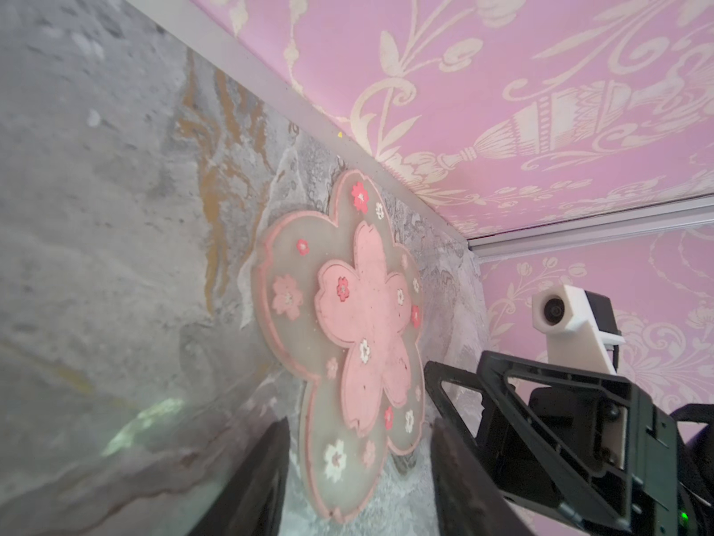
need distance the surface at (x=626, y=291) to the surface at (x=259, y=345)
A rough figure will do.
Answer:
Close to 56 centimeters.
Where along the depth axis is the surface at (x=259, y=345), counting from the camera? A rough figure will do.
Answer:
It's about 10 centimeters away.
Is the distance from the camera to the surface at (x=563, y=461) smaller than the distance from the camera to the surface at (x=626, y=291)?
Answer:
yes
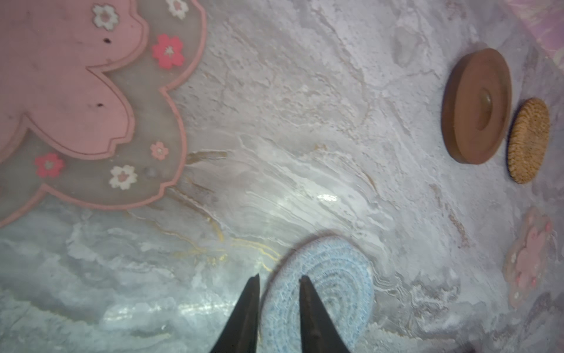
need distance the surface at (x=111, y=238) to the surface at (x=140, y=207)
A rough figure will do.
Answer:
Close to 2 centimeters.
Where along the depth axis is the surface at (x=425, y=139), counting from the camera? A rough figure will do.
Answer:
It's about 19 centimeters away.
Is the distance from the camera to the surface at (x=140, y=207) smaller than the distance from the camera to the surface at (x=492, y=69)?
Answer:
yes
